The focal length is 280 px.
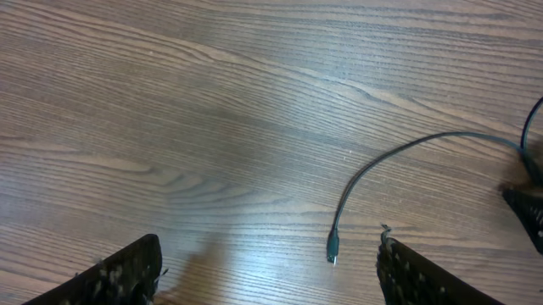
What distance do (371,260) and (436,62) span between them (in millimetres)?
275

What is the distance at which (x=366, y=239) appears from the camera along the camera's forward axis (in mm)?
379

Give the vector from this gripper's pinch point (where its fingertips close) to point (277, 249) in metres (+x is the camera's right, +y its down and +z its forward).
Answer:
(0.009, 0.100, 0.285)

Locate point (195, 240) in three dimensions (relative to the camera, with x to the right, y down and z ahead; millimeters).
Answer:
(-105, 119, 376)

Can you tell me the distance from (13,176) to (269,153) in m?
0.336

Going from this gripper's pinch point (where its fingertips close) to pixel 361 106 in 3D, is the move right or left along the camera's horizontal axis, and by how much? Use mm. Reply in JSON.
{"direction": "right", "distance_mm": 112}

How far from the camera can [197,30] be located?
1.066 ft

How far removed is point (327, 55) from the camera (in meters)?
0.332

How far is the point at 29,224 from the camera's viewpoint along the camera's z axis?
36.9cm

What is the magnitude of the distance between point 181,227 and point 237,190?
93 millimetres

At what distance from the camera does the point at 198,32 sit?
326 mm

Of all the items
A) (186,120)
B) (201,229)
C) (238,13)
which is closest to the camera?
(238,13)

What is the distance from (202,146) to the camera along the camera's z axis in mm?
352

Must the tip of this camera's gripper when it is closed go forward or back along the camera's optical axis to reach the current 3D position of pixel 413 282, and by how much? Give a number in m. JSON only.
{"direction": "back", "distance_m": 0.023}

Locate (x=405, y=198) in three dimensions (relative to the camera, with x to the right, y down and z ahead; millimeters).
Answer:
(180, 61, 368)

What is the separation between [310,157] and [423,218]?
18.0cm

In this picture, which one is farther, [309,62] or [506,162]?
[506,162]

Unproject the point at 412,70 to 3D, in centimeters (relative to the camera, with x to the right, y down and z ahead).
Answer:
(17.3, -10.2, 33.7)

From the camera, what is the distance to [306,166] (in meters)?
0.358

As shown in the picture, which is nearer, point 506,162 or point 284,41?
point 284,41

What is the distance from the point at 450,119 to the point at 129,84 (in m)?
0.404

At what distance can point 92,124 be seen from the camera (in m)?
0.345

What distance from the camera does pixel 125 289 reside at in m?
0.075

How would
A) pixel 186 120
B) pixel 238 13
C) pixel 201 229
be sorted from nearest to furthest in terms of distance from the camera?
pixel 238 13 < pixel 186 120 < pixel 201 229

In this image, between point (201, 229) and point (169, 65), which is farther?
point (201, 229)

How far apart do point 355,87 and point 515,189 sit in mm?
257

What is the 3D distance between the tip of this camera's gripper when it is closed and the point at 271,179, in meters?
0.266
